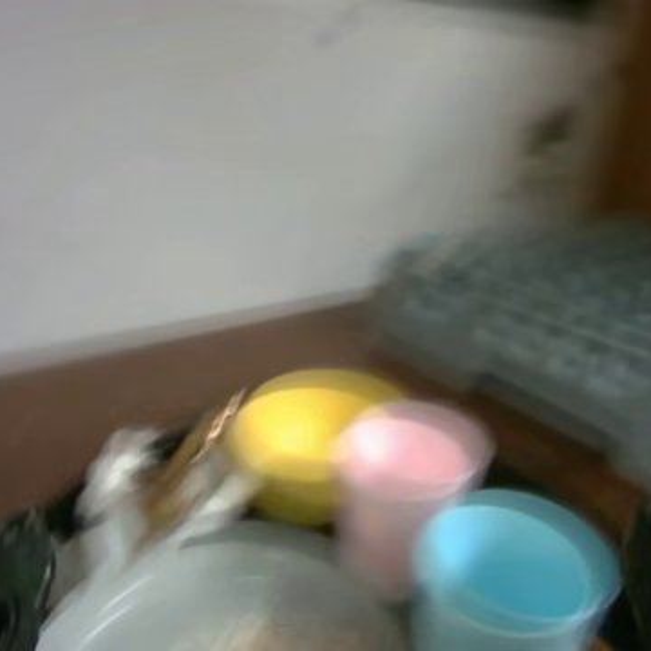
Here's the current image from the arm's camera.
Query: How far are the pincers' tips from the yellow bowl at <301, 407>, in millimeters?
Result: roughly 369 millimeters
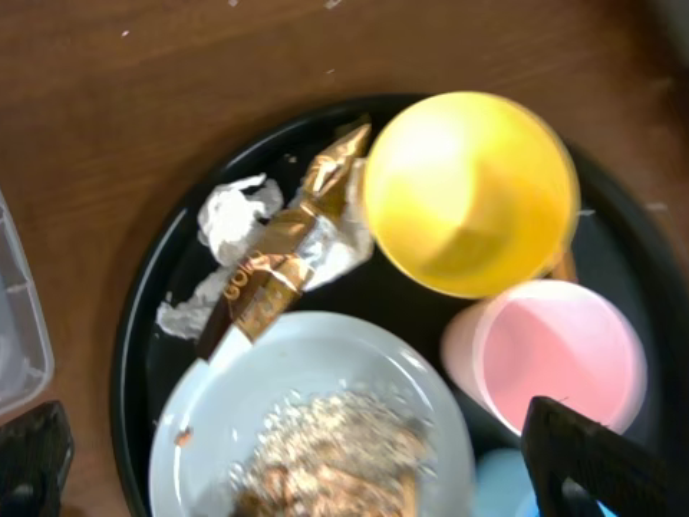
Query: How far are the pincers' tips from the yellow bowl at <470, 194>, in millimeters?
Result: roughly 247 millimeters
